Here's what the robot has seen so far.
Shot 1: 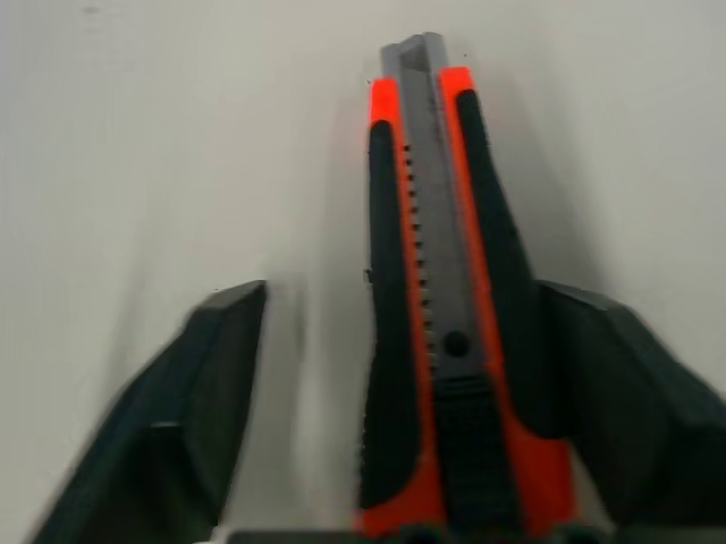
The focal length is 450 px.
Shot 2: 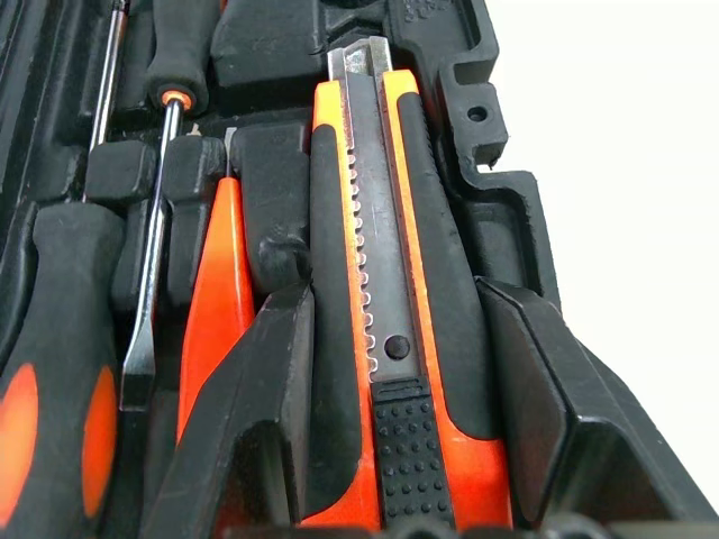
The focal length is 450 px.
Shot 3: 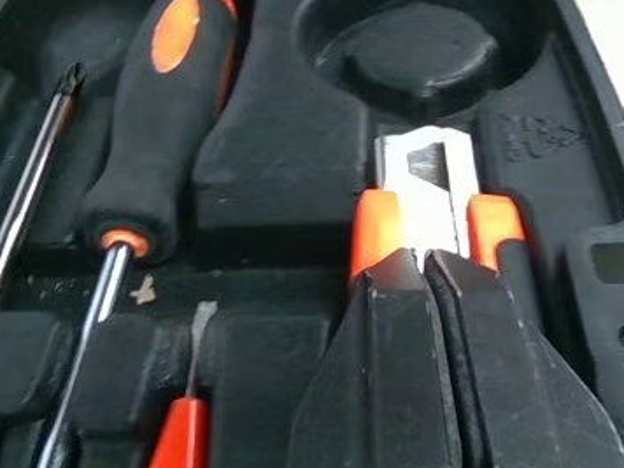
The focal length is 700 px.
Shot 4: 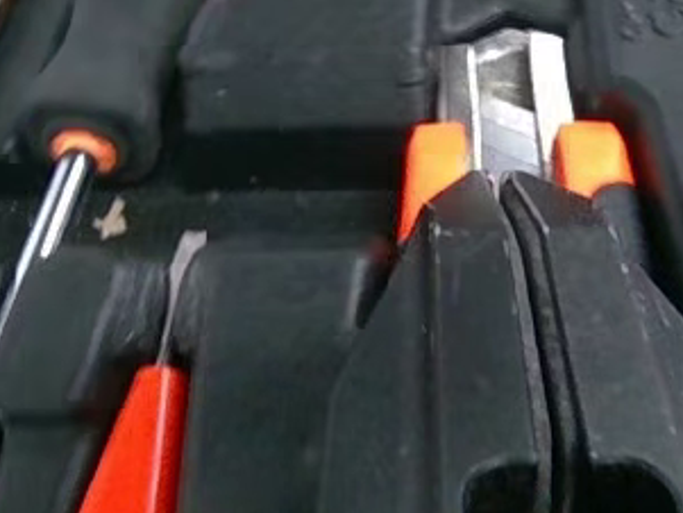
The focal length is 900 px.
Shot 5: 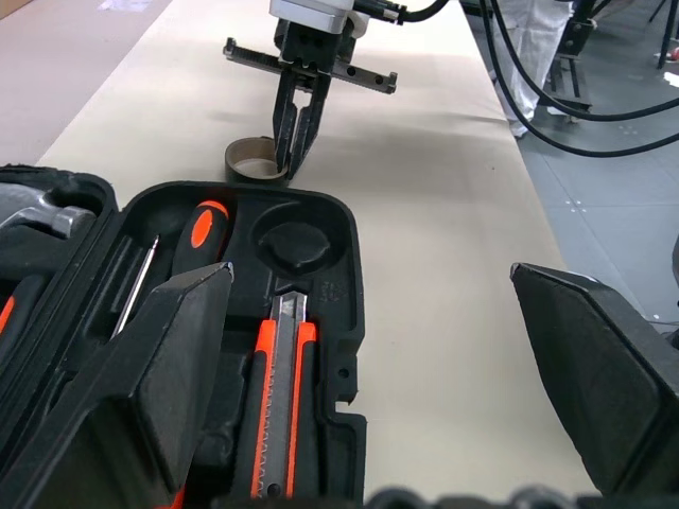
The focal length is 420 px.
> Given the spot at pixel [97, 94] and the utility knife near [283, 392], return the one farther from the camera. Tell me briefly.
The spot at pixel [97, 94], by depth.
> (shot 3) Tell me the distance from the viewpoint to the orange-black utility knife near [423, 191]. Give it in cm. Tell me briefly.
Depth: 12.2cm.
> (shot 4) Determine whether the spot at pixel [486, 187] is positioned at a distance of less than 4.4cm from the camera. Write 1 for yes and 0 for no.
0
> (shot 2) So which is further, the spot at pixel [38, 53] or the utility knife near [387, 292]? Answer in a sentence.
The spot at pixel [38, 53], it's more distant.
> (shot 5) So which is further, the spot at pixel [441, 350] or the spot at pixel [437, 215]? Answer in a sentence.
The spot at pixel [437, 215] is the more distant one.
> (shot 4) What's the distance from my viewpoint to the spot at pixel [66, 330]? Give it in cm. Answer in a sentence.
The depth is 10.2cm.
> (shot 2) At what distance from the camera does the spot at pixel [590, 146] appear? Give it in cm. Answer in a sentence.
The depth is 13.3cm.
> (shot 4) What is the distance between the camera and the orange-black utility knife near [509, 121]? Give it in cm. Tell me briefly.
Around 11.5cm.
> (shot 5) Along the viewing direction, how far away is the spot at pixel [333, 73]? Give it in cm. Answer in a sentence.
It's about 27.2cm away.
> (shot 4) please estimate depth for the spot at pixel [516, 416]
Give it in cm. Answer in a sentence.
I'd say 6.1cm.
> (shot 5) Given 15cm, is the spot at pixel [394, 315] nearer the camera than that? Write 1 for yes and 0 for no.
0
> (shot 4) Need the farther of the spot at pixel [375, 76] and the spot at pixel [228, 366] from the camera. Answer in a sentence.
The farther one is the spot at pixel [375, 76].
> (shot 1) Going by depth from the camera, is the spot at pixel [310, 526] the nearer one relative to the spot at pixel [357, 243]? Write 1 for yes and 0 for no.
1
